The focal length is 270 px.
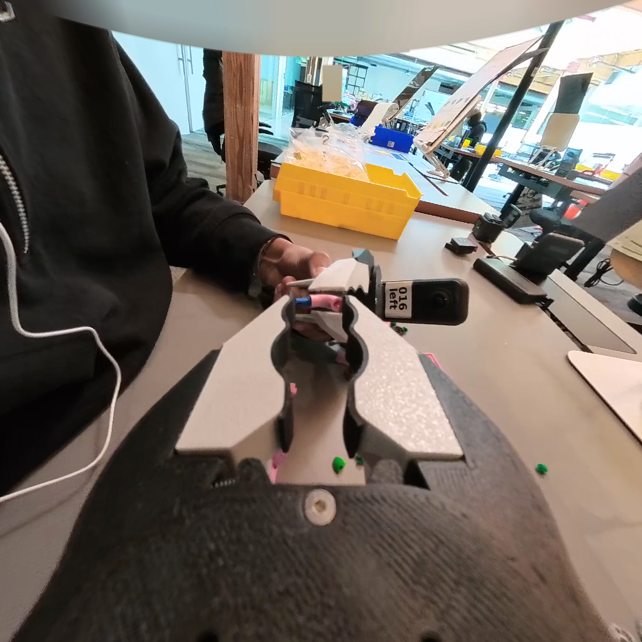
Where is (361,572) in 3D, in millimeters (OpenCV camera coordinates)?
(6, 40, 42)

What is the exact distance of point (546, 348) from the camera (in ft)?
1.27

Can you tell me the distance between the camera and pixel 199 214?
35.1 centimetres

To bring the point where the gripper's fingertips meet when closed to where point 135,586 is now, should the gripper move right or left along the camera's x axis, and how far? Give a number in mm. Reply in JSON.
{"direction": "left", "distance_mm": 28}

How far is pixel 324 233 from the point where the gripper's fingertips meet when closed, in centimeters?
43.3

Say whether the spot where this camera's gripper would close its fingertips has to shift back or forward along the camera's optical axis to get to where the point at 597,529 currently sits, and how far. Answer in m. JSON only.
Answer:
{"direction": "forward", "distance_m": 0.057}

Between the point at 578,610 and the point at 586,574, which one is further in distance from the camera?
the point at 586,574

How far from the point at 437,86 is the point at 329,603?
22.087 ft

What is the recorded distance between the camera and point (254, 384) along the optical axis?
0.265 ft

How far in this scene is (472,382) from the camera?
30.6cm

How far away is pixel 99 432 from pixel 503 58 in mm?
1648

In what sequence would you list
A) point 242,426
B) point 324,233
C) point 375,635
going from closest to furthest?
point 375,635
point 242,426
point 324,233

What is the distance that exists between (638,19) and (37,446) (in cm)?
768.6

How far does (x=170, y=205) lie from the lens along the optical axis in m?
0.35

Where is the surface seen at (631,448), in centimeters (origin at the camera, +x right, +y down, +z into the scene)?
(31.9, 13.1, 27.7)

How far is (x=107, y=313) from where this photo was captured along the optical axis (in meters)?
0.22

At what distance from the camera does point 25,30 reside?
174 mm

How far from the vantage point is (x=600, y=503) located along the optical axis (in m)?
0.23

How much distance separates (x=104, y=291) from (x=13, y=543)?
16.6 cm

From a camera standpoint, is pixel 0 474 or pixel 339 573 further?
pixel 0 474

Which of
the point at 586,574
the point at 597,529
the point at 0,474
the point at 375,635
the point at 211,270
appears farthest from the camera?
the point at 211,270

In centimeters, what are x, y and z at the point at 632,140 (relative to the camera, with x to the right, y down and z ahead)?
(456.6, -263.7, 394.4)

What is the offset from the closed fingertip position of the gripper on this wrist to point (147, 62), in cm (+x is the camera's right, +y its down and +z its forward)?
(-216.5, -320.5, 320.5)

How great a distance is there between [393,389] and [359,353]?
0.02 m

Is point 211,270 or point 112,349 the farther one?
point 211,270

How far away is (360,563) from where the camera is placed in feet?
0.14

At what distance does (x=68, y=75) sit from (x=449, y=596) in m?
0.35
